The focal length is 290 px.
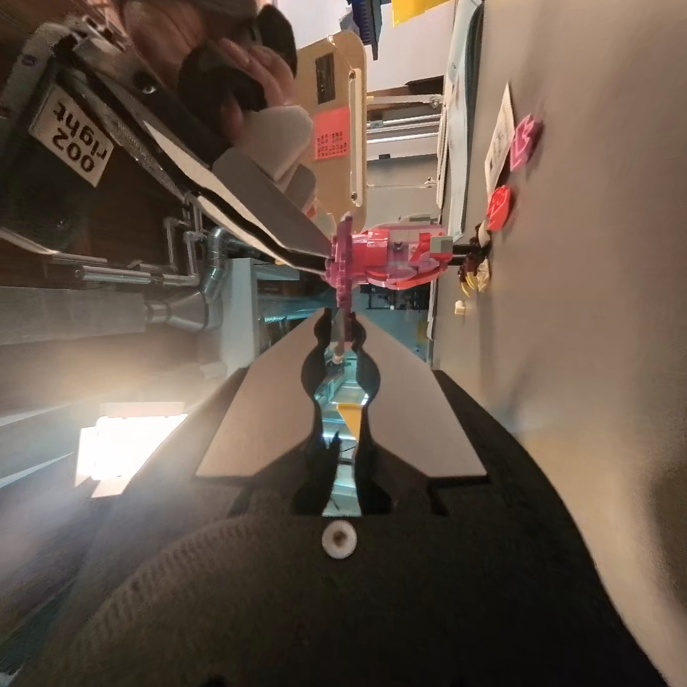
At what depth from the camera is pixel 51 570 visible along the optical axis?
1.943m

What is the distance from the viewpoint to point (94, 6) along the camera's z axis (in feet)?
6.391

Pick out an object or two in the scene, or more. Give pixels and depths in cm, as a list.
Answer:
- pink triangular studded plate [344, 286]: 12.6 cm

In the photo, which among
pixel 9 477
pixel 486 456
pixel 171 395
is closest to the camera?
pixel 486 456

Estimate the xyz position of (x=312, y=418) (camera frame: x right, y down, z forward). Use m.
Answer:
(-0.008, 0.020, 0.078)

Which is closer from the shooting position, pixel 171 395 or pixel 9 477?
pixel 9 477

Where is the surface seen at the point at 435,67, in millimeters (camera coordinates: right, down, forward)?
(1139, -3427, 3578)

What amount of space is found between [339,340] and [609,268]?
0.094 metres

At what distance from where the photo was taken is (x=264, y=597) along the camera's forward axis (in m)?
0.044

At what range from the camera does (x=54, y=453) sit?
1707 millimetres

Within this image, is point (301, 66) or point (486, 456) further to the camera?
point (301, 66)

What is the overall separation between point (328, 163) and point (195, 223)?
2956mm

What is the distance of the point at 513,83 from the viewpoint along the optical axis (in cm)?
16.9

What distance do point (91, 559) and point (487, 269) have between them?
223 millimetres

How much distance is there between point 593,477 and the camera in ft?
0.275

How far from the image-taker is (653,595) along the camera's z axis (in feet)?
0.206

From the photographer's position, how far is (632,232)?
0.241ft

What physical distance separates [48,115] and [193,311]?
10.111ft
